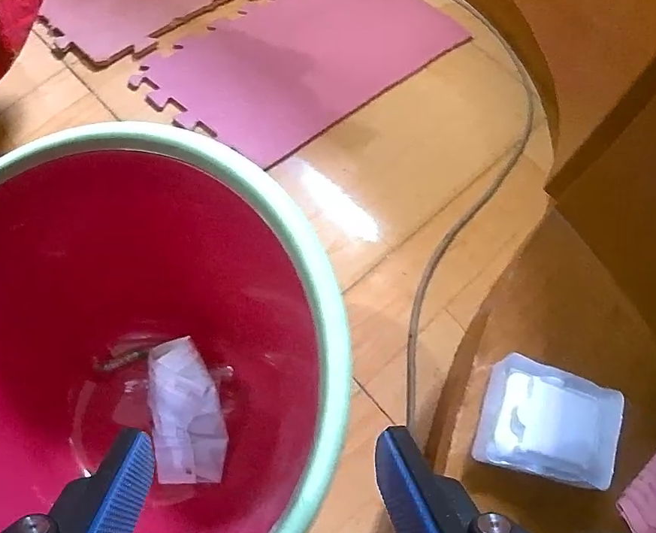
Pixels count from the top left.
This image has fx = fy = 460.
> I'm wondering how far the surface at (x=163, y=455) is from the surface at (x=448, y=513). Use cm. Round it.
Approx. 32 cm
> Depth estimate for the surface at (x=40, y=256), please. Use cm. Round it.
Approx. 24 cm
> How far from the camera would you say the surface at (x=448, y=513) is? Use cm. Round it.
Approx. 8 cm
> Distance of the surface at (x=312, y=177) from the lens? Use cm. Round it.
Approx. 50 cm
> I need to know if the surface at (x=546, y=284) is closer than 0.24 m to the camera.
No
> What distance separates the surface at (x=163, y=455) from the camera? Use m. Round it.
Approx. 0.33 m
